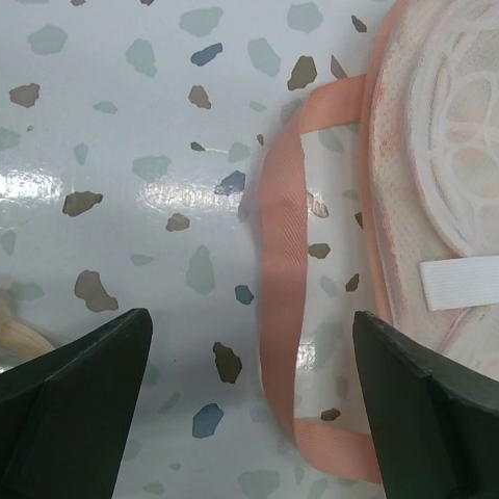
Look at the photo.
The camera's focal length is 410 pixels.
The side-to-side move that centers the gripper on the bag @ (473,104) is 113 mm to the right.
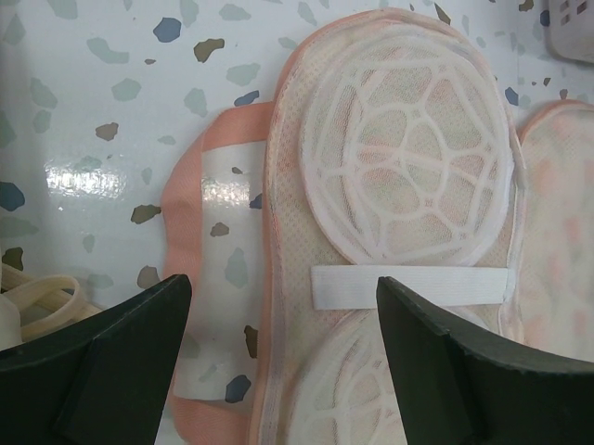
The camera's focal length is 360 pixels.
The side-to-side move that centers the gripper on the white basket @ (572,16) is 210 mm to the right.
